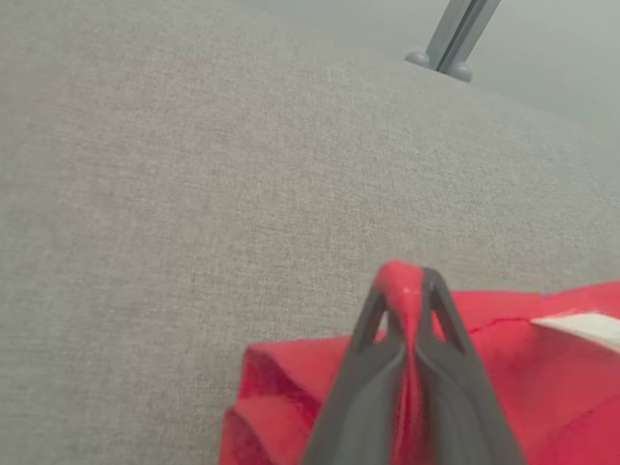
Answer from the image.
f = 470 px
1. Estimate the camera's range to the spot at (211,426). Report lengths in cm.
15.3 cm
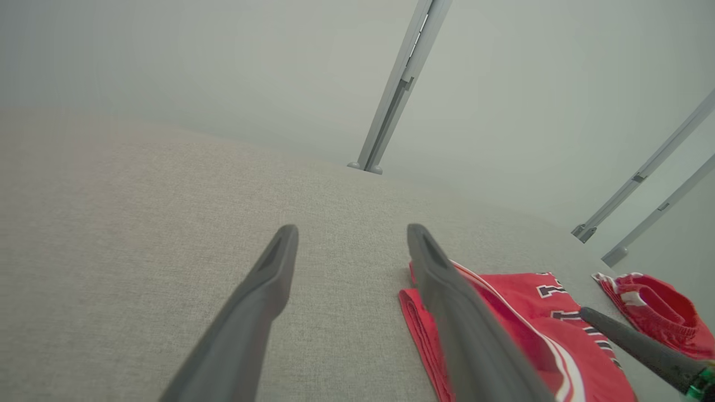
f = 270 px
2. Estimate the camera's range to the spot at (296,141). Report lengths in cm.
72.3 cm
